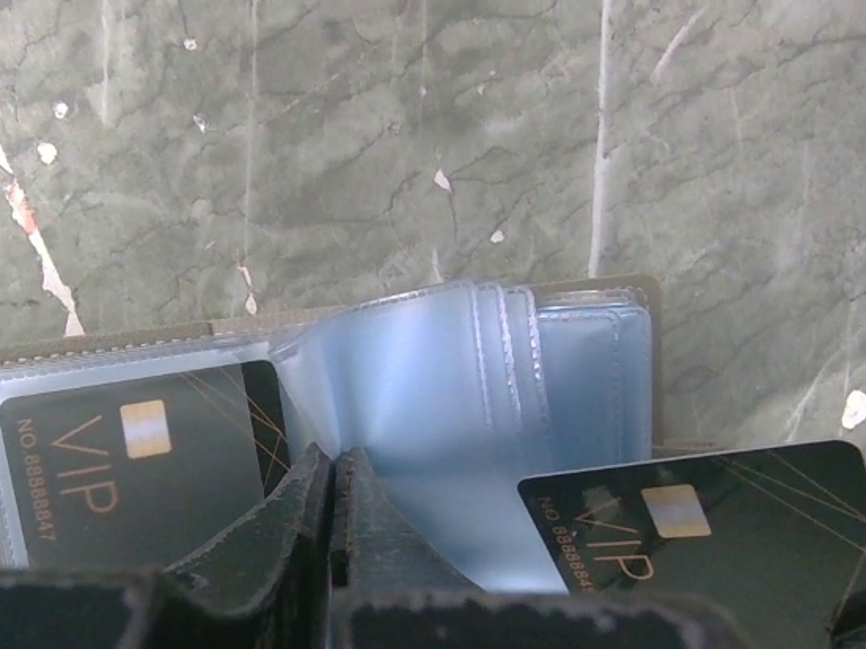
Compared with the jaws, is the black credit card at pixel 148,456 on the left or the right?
Left.
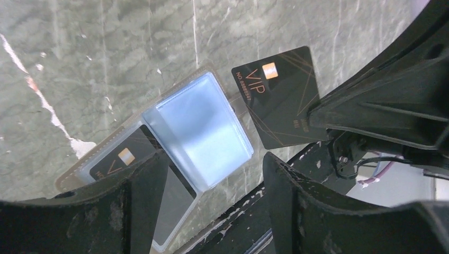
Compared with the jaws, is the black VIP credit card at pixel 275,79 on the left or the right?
Right.
